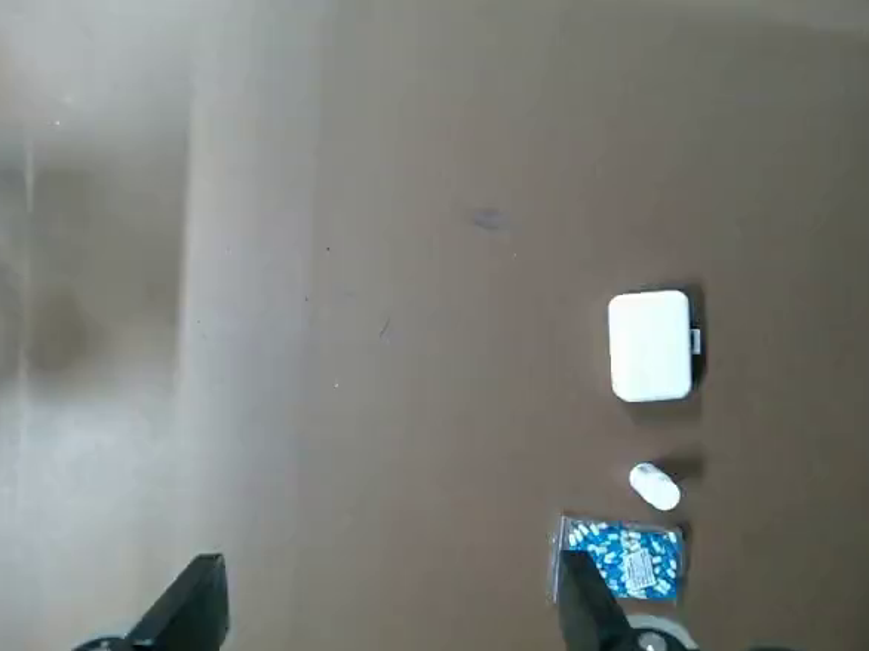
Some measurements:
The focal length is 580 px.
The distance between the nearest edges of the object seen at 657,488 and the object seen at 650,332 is 7 centimeters.
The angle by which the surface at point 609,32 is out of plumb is 90°.
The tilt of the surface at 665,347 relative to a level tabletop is 8°.
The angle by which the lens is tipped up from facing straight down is 3°.
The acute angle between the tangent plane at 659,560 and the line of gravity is 85°.
